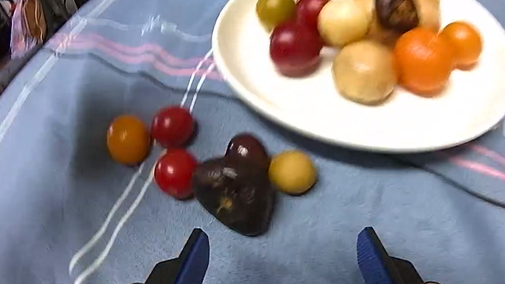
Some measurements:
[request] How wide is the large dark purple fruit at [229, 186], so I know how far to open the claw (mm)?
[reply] 46 millimeters
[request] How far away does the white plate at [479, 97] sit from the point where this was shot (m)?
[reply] 0.178 meters
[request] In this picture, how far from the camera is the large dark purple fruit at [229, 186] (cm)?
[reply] 14.5 centimeters
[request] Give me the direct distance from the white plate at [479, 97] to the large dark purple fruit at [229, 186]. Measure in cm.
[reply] 18.5 centimeters
